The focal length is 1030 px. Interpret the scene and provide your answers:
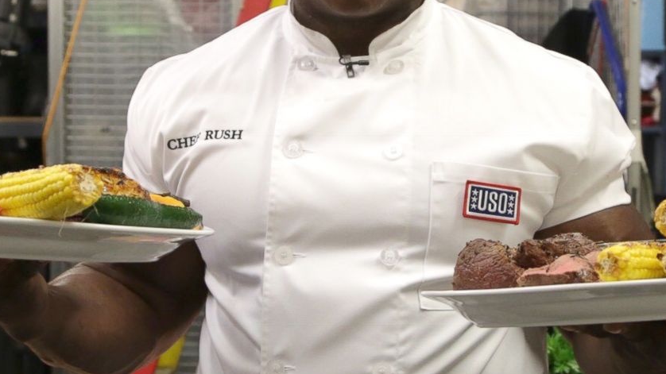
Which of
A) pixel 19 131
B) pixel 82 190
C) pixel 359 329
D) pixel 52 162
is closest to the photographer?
pixel 82 190

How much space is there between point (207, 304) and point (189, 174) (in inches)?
8.9

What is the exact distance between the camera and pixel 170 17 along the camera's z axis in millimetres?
3841

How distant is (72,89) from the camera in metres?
3.84

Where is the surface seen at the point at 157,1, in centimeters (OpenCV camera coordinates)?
(-65, -69, 383)

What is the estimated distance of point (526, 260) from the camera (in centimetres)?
117

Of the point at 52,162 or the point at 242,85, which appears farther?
the point at 52,162

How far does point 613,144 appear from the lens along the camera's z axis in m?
1.56

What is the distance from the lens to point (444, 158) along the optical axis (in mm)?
1521

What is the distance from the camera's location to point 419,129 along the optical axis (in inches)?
61.3

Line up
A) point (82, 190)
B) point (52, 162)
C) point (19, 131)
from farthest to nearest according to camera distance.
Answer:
1. point (19, 131)
2. point (52, 162)
3. point (82, 190)

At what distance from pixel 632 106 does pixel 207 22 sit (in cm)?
158

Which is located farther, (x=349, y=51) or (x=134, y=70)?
(x=134, y=70)

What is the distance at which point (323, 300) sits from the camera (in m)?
1.50

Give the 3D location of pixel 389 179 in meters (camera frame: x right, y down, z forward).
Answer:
(0.08, -0.01, 1.51)

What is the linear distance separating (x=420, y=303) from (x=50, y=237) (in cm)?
59

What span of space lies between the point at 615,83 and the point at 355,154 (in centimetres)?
212

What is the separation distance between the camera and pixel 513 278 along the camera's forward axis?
1.12m

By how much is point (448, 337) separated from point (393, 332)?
81 millimetres

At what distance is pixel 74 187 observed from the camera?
1.10m

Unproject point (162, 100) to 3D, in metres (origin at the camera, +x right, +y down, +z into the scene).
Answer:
(-0.27, -0.14, 1.67)

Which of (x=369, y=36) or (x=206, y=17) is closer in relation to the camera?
(x=369, y=36)

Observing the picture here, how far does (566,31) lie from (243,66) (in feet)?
7.34
